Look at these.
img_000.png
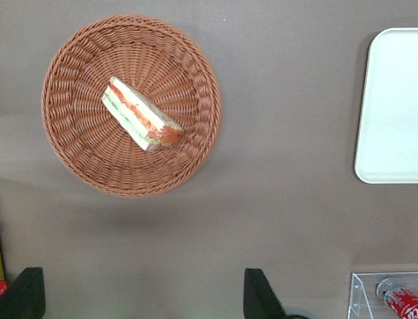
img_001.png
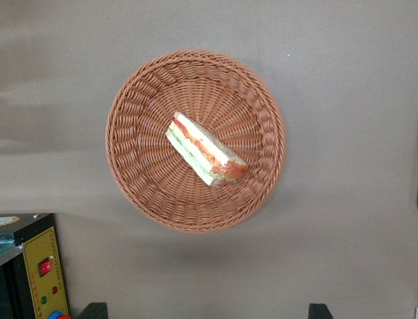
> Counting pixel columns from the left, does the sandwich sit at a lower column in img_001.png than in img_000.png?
No.
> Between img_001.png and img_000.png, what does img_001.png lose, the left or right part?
Right.
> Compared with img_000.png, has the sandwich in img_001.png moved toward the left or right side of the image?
Right.
